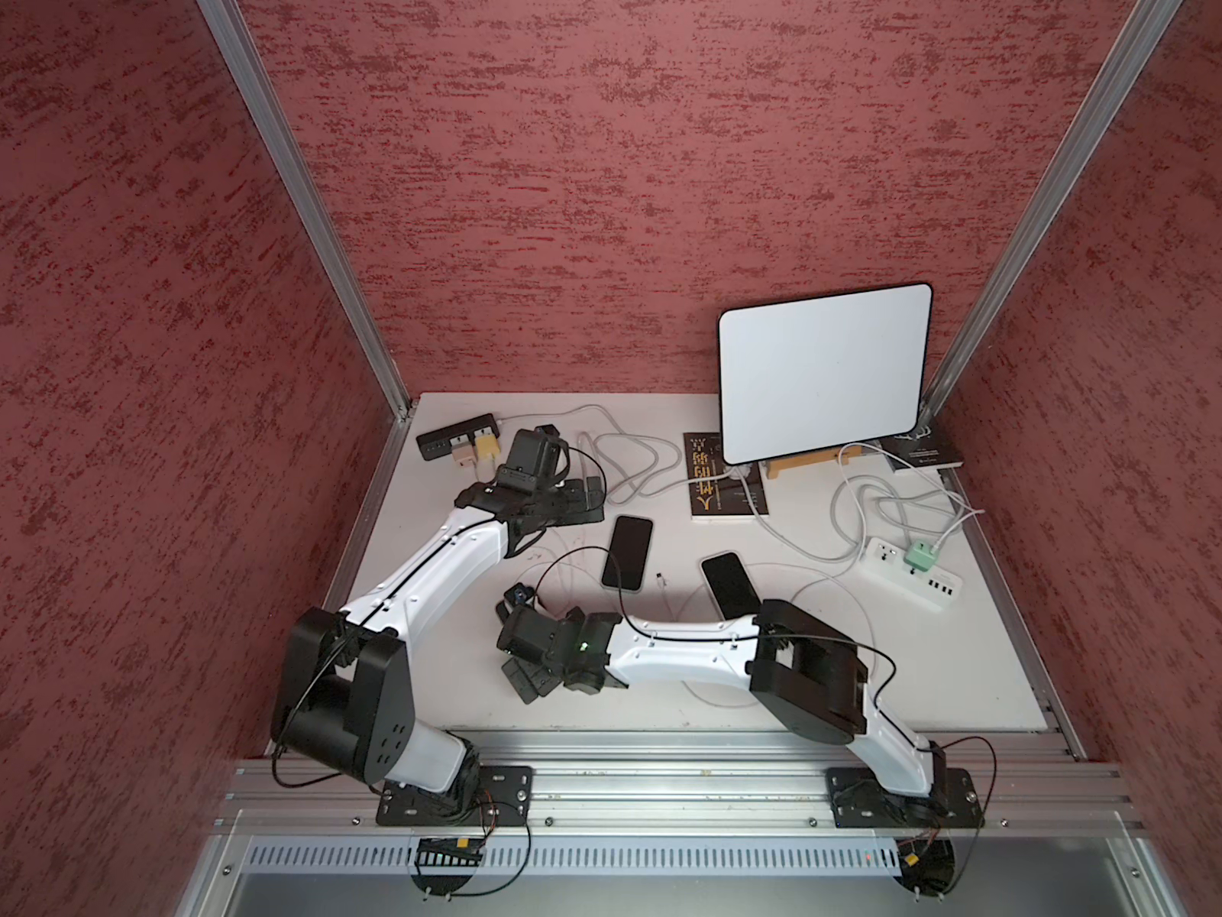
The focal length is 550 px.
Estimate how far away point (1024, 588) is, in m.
0.968
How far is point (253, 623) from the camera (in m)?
0.799
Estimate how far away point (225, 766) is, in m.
0.755
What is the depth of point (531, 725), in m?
0.815
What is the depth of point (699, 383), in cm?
123.5
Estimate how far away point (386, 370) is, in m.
1.175
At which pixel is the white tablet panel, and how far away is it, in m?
(825, 372), 1.028 m
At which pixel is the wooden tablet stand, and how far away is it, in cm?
(773, 468), 108.7 cm
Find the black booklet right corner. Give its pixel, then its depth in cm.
(926, 448), 114.2 cm
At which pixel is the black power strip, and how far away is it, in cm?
(436, 444), 111.5 cm
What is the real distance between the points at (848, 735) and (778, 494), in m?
0.615
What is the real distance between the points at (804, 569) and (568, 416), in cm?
58.1
